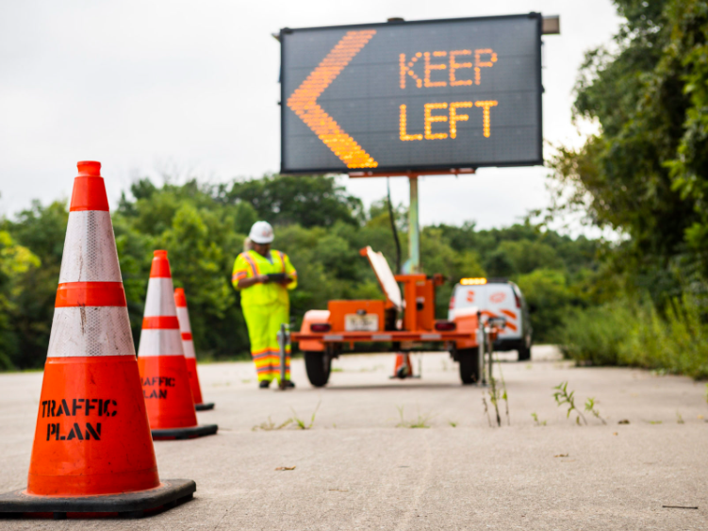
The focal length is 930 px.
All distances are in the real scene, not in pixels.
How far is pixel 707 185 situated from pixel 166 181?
5764 centimetres

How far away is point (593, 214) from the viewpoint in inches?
839

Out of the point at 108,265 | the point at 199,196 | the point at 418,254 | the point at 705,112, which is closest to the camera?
the point at 108,265

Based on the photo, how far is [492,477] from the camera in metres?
4.51

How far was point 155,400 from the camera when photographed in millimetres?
6142

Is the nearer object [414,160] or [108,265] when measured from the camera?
[108,265]

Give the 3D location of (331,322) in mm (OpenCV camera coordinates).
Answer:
(-302, 755, 12410)

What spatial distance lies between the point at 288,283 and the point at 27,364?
109ft

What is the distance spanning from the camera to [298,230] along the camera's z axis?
235 feet

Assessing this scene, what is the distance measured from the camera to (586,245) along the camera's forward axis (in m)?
36.3

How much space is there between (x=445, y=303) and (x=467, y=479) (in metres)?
67.4

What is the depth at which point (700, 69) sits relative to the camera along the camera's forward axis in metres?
11.7

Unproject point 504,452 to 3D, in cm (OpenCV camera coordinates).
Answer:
(88, 109, 540)

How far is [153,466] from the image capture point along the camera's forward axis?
3852mm

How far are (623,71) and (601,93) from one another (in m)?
1.12

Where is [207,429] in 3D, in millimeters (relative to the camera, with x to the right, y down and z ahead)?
(-1006, 1130, 6412)

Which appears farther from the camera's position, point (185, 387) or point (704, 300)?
point (704, 300)

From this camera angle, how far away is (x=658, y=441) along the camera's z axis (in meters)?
5.73

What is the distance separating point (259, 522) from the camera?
3486 millimetres

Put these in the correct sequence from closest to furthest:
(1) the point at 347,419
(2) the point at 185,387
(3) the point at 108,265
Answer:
(3) the point at 108,265 → (2) the point at 185,387 → (1) the point at 347,419

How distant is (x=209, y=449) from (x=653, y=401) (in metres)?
4.85

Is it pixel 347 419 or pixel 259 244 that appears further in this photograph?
pixel 259 244

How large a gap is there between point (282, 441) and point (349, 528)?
2.76m
